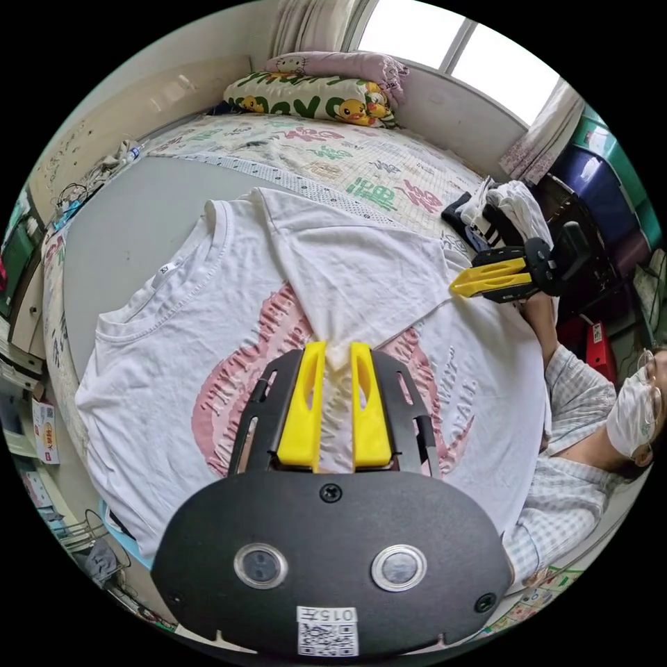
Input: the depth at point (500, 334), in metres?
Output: 0.395
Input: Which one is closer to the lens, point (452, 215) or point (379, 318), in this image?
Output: point (379, 318)
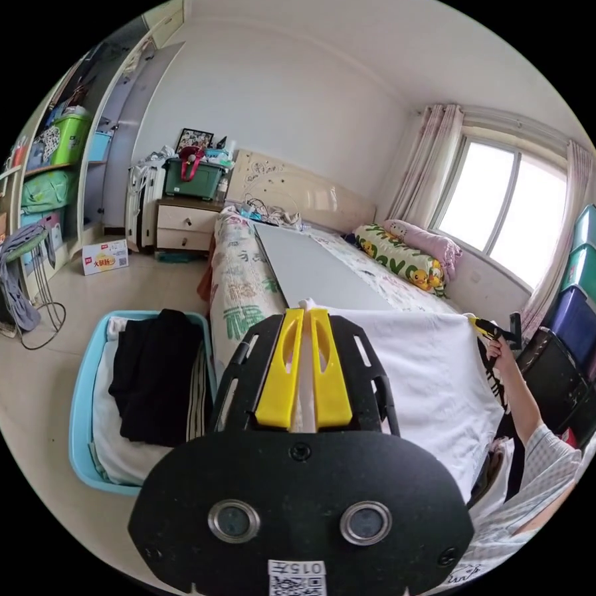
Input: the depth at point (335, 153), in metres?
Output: 2.785
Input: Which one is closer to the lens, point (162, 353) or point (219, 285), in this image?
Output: point (162, 353)
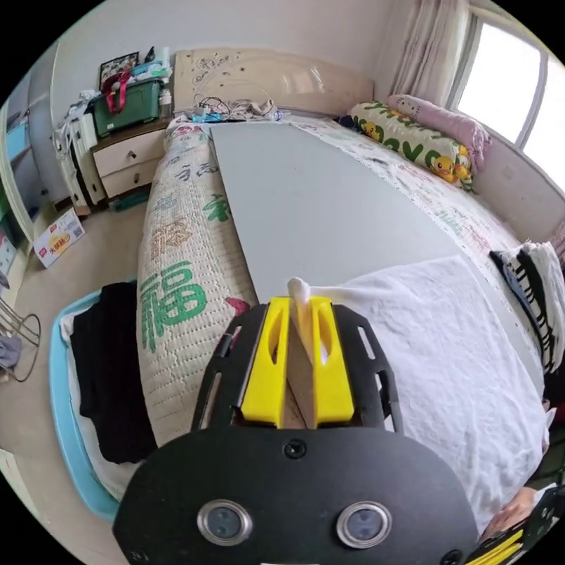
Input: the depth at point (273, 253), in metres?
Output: 0.402
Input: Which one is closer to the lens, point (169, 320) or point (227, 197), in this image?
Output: point (169, 320)
